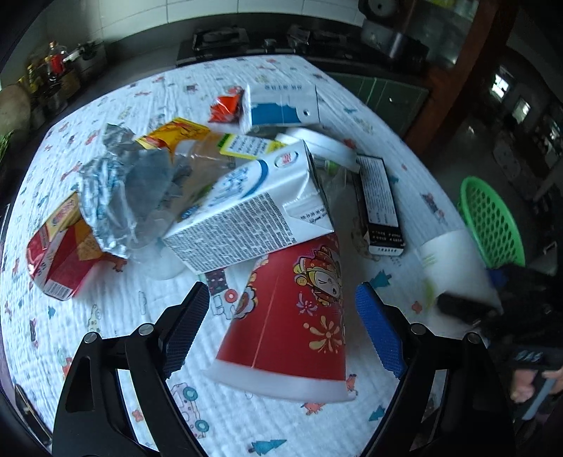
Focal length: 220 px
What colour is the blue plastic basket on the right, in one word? Green
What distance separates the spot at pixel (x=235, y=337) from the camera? approx. 98 mm
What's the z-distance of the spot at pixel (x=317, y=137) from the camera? approx. 178 mm
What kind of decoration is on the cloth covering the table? Small colourful cartoon-like figures on white
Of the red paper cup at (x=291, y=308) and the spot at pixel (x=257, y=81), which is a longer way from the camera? the spot at pixel (x=257, y=81)
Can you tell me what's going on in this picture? A black two-fingered gripper is over a kitchen table cluttered with cartons, wrappers, crumpled foil and a red cup, with a stove in the background.
